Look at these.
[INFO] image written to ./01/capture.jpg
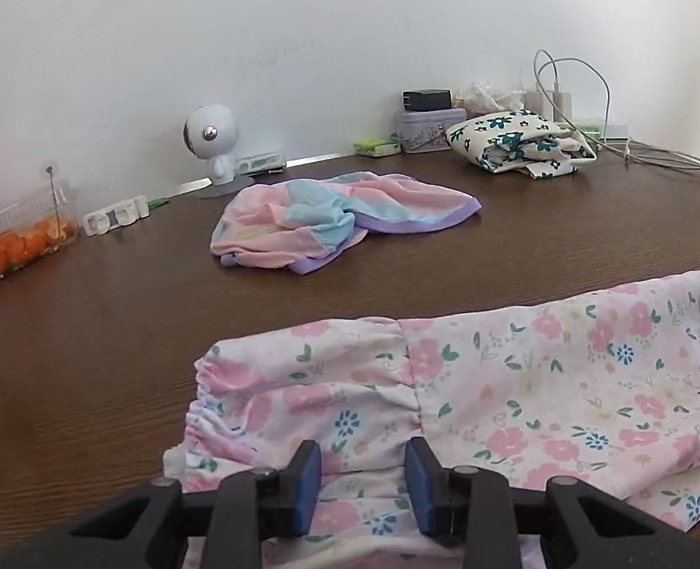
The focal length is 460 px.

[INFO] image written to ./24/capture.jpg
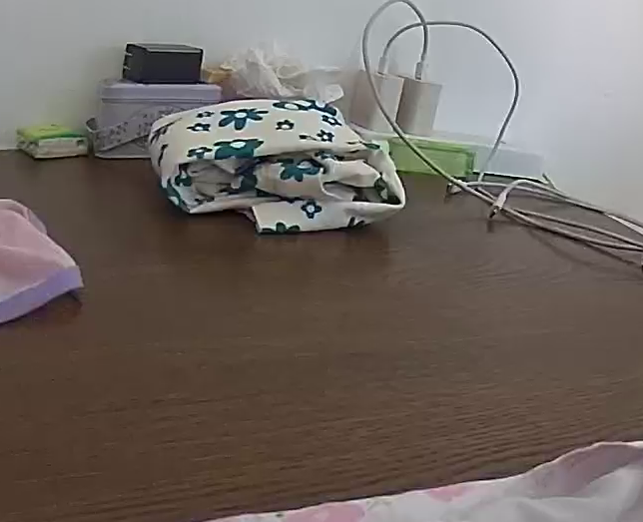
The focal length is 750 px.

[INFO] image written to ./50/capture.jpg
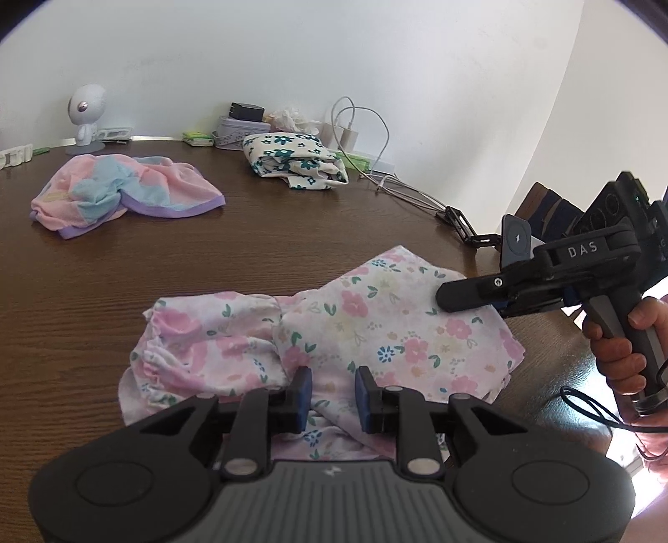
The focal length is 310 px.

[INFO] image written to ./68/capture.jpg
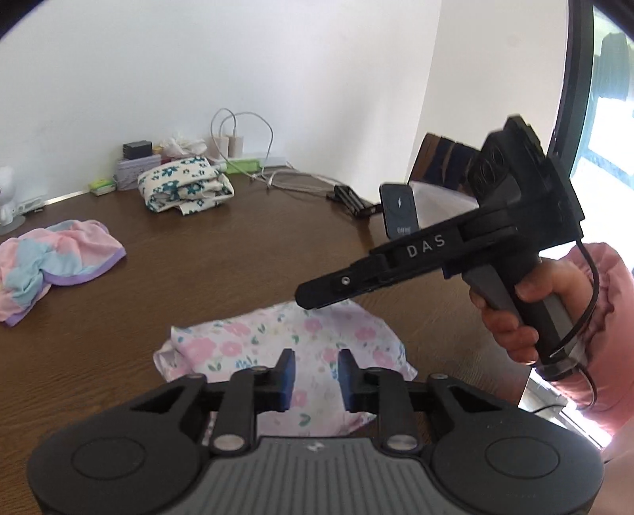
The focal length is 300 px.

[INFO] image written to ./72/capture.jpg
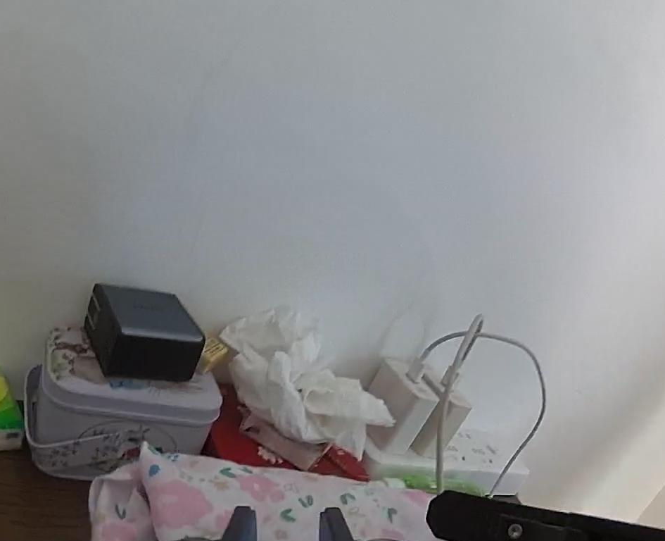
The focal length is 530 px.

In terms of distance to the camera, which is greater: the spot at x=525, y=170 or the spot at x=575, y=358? spot at x=575, y=358
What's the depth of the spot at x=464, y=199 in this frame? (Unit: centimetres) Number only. 38.7
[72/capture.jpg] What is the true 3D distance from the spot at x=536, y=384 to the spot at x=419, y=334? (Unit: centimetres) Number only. 18.6
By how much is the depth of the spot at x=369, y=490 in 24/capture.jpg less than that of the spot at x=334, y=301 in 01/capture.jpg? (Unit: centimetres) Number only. 7.1
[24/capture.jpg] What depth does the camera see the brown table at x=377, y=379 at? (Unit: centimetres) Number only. 29.6
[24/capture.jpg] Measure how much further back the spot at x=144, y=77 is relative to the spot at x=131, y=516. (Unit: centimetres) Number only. 42.5
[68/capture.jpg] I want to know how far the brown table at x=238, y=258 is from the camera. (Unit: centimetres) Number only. 35.8
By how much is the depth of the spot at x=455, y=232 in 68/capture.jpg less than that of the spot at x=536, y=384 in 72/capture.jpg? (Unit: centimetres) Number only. 37.7
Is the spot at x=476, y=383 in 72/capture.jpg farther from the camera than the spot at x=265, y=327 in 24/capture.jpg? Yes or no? Yes.
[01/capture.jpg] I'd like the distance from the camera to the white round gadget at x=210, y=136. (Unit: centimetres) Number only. 58.3
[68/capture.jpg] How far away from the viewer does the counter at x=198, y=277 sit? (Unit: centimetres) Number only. 31.4
